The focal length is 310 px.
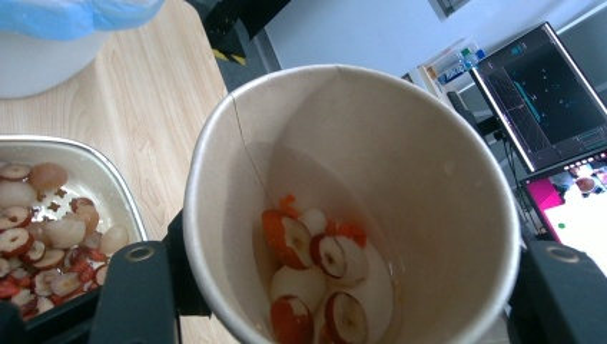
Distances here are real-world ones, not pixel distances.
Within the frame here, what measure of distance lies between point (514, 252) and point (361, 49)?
62.14 inches

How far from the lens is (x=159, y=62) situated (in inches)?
18.74

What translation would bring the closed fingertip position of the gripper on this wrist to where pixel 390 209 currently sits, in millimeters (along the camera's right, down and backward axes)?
(26, 7, -11)

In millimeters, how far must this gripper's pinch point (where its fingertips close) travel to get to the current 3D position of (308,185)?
21

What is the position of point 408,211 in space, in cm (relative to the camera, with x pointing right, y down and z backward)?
(3.9, 1.4, -11.3)

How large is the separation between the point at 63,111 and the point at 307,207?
1.152ft

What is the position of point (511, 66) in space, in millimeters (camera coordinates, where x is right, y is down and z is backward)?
(1011, -511, -1484)

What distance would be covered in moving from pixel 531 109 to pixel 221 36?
5.170ft

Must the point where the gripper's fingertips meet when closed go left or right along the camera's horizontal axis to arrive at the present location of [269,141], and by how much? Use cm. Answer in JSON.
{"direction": "left", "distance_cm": 2.0}

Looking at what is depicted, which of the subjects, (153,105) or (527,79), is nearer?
(153,105)

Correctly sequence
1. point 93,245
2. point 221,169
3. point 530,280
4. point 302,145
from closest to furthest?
point 530,280, point 221,169, point 302,145, point 93,245

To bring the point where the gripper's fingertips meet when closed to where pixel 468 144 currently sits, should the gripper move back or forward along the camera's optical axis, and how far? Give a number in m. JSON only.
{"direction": "back", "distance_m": 0.027}

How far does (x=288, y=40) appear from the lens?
1.745 m

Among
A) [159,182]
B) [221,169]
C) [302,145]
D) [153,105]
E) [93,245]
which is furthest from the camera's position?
[153,105]

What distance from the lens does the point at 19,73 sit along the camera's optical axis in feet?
0.933

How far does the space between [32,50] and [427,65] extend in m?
1.404

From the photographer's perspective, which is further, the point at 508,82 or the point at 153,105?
the point at 508,82

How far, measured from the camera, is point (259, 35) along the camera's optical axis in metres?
1.851

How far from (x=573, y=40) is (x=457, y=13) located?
2.631ft

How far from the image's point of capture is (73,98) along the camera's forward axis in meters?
0.360

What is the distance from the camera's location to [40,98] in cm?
33.4

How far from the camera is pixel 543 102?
4.693 feet

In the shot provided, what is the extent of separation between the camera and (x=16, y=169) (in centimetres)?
19.7

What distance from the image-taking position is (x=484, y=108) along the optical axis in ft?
6.056

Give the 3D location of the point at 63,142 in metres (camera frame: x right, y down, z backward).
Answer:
(-0.164, -0.021, -0.212)

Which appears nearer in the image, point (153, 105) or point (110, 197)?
point (110, 197)

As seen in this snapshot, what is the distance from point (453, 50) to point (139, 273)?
1.516 meters
